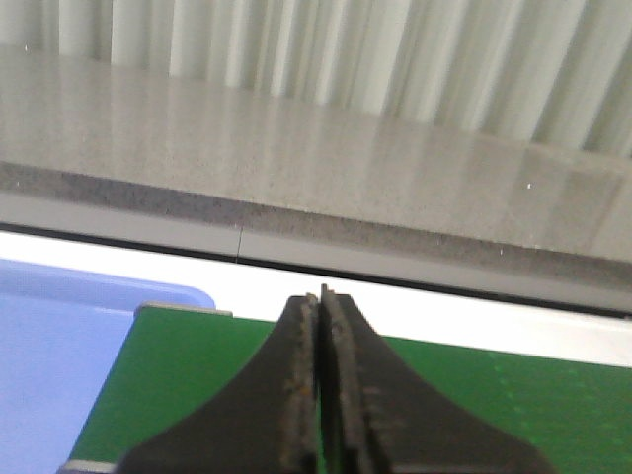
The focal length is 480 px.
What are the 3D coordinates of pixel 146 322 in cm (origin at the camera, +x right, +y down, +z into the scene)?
(-13.8, 8.7, 39.4)

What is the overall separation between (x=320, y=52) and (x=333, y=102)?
0.110m

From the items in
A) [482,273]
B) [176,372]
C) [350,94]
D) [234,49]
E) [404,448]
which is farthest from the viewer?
[350,94]

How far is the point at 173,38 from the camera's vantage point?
40.31 inches

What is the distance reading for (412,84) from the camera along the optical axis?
1065mm

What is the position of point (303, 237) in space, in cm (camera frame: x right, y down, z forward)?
(-1.6, 2.8, 60.2)

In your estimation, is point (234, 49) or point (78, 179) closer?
point (78, 179)

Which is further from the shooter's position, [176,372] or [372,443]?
[176,372]

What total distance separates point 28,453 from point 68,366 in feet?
0.283

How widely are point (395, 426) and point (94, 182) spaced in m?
0.568

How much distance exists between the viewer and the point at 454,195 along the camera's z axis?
2.355ft

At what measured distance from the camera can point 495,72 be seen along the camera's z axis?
3.365ft

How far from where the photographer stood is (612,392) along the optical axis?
0.417 m

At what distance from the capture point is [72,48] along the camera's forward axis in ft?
3.387

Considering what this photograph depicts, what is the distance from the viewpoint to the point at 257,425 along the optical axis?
0.062 metres

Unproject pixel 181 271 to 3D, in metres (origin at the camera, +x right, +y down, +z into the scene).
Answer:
(-0.163, 0.067, 0.582)

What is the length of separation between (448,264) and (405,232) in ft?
0.260

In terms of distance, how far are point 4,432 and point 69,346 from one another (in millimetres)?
95

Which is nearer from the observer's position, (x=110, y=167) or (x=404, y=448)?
(x=404, y=448)

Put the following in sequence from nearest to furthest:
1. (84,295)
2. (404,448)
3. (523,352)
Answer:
(404,448) < (84,295) < (523,352)

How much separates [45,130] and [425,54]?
0.740 m

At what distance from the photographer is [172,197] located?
57.1 cm

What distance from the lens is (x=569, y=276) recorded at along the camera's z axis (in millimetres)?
637
